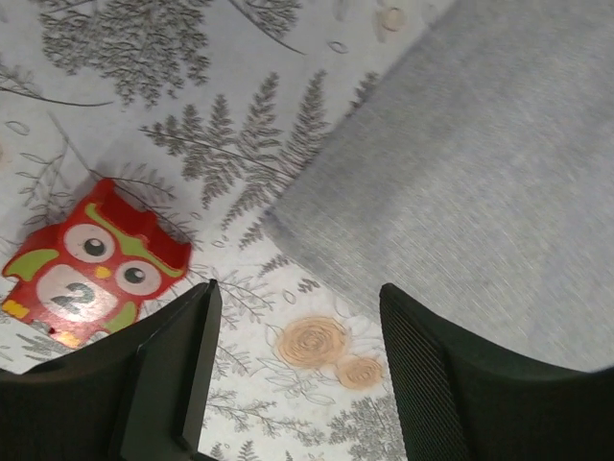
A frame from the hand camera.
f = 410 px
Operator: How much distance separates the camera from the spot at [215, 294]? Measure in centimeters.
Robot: Approximately 14.2 cm
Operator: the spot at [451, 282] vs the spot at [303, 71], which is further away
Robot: The spot at [451, 282]
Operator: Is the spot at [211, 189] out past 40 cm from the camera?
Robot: No
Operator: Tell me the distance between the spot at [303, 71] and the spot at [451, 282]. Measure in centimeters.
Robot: Approximately 13.1 cm
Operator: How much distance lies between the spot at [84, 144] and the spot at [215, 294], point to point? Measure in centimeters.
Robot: Approximately 7.7 cm
